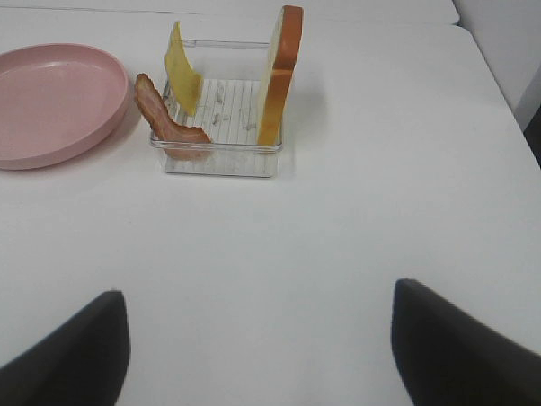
If the bacon at (150, 103) were slid right in the camera's view with the gripper held still, would the two get closer?
Answer:
yes
Would choosing the bacon at (150, 103) be an error if the request was for whichever of the bacon at (150, 103) and the white bread slice at (286, 38) is further right in the image?
Answer:
yes
